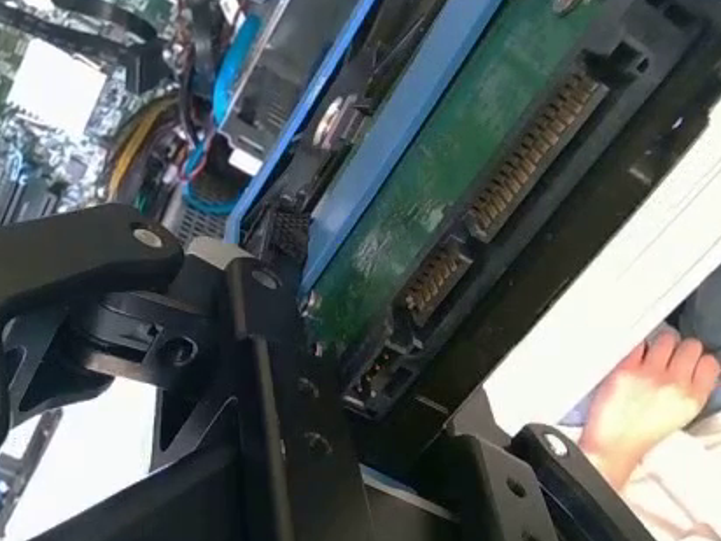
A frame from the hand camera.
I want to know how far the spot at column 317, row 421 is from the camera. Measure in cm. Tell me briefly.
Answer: 8.5 centimeters or so.
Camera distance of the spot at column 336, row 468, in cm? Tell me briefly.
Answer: 7.9 centimeters, roughly.
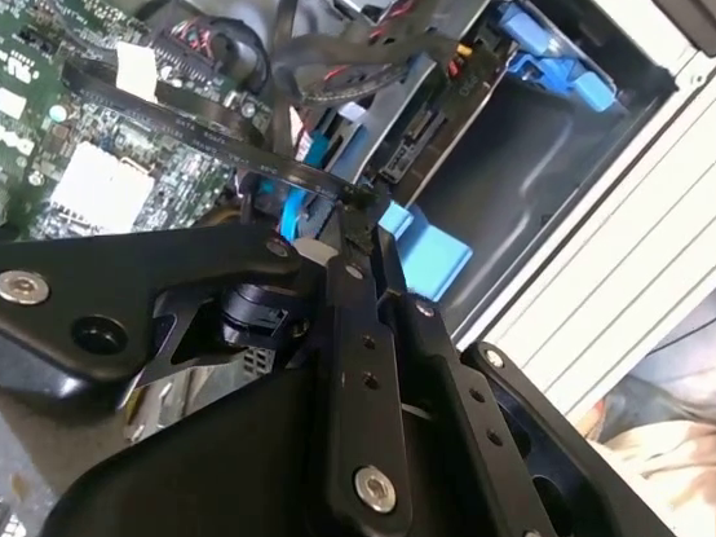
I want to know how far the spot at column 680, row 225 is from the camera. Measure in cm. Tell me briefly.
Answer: 40.2 centimeters or so.
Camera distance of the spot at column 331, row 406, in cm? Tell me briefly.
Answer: 7.4 centimeters, roughly.
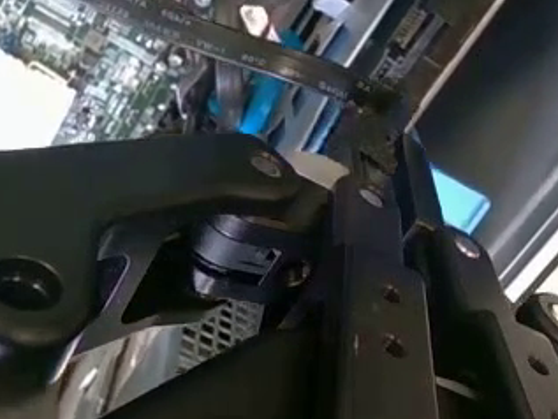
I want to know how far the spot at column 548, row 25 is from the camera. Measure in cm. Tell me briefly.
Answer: 23.3 centimeters or so.
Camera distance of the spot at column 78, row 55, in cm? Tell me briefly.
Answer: 30.1 centimeters, roughly.
